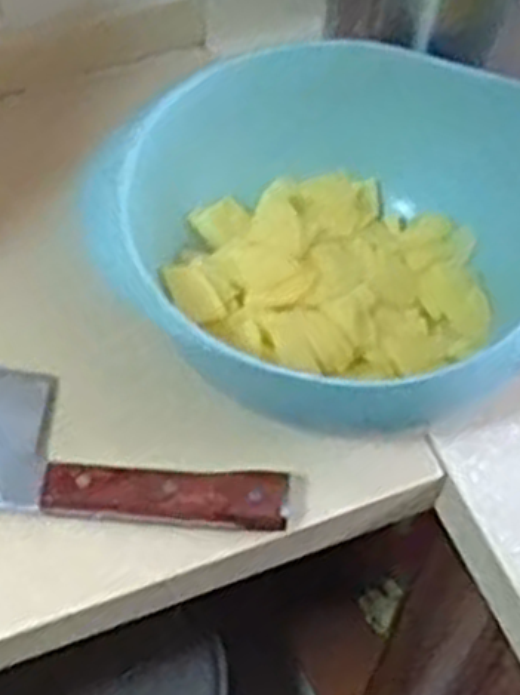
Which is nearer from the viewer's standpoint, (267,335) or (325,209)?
(267,335)

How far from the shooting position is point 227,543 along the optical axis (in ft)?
1.825

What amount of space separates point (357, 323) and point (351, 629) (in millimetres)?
783

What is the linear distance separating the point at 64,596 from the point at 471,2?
375 millimetres

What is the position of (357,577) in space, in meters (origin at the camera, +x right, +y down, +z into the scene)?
(0.112, 0.264, 1.284)

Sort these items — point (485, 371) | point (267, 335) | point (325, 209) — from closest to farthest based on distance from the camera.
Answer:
point (485, 371) < point (267, 335) < point (325, 209)

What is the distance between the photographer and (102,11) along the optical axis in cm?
72.8

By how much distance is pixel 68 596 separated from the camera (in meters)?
0.548

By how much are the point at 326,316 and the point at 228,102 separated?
12.1 centimetres

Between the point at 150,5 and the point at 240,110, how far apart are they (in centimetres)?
17.4

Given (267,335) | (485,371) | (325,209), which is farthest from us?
(325,209)

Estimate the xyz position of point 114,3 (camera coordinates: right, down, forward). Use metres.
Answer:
(-0.092, -0.215, 0.730)

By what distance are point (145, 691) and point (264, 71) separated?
65.4cm

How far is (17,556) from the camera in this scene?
1.815ft

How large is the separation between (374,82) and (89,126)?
0.729ft

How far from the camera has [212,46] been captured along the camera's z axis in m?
0.751

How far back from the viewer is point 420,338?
0.596 m

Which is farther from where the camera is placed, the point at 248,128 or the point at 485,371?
the point at 248,128

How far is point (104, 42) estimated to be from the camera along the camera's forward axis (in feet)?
2.421

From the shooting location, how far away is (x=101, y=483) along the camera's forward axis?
1.807ft

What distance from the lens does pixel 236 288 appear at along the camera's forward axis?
58.6cm

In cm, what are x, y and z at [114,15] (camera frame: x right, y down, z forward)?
(-9.2, -20.9, 73.3)
